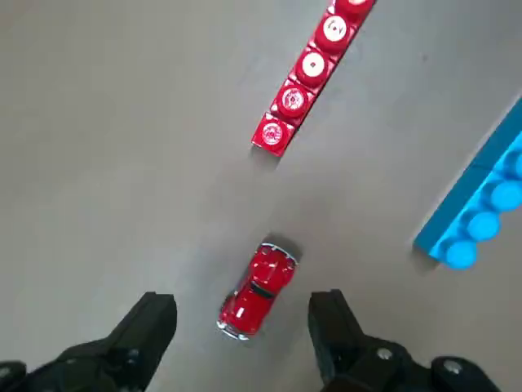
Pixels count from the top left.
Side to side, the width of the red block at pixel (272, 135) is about 0.030m.
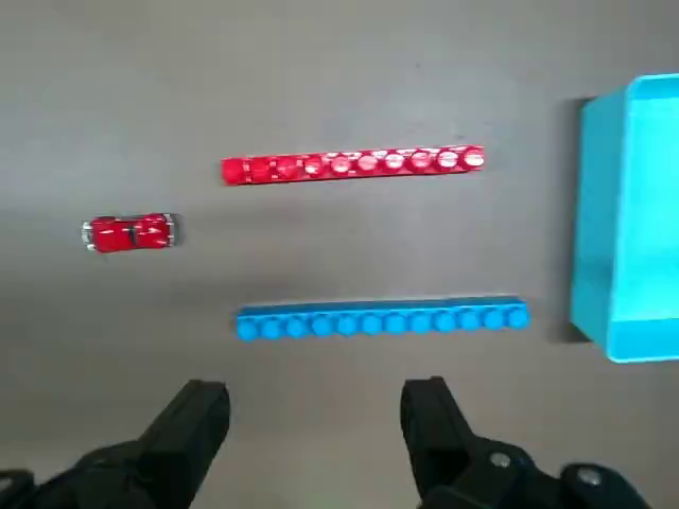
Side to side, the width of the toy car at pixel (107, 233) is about 0.042m.
